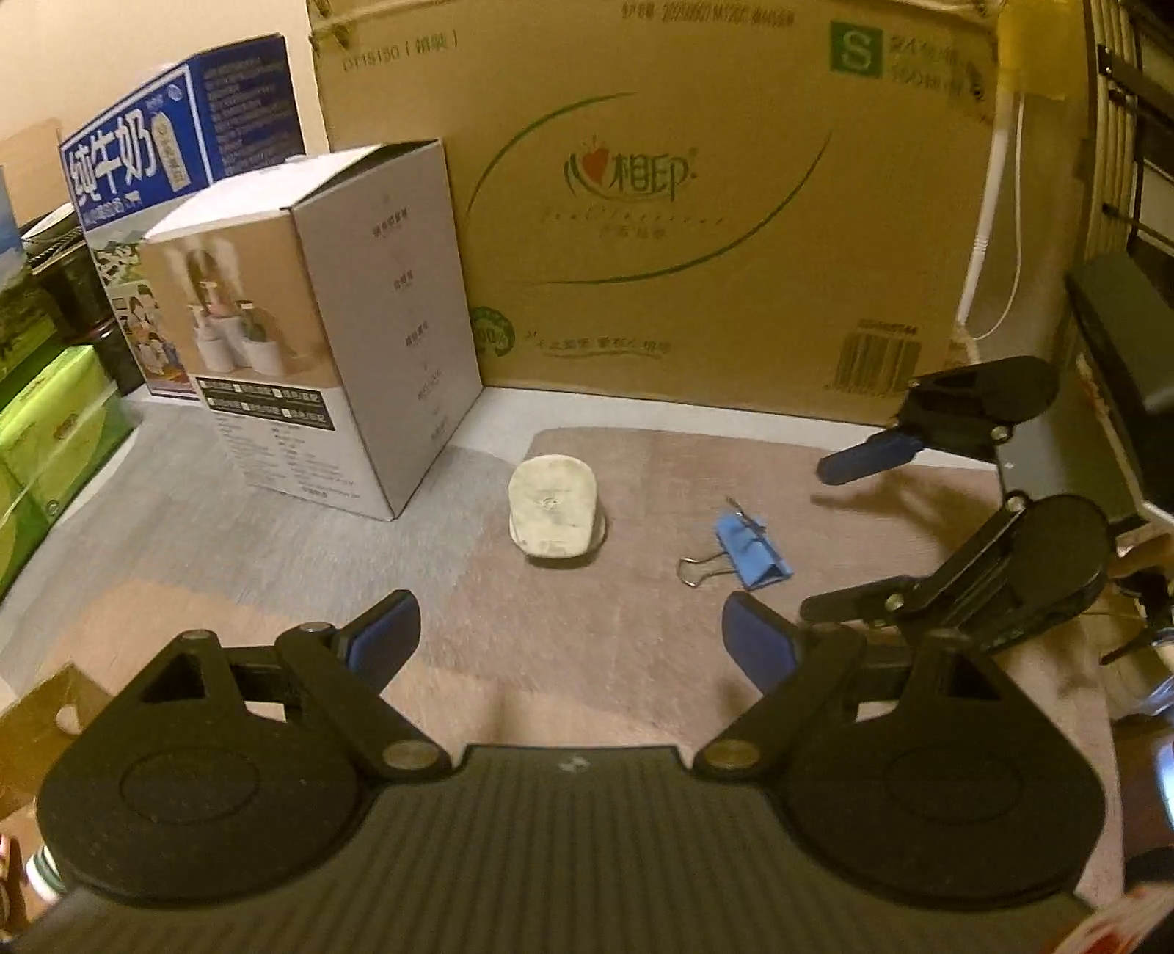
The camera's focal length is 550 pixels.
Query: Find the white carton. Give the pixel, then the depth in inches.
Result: (x=323, y=323), 8.4 in
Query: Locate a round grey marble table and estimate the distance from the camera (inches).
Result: The camera can't see the round grey marble table from here.
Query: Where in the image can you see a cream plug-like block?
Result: (x=554, y=506)
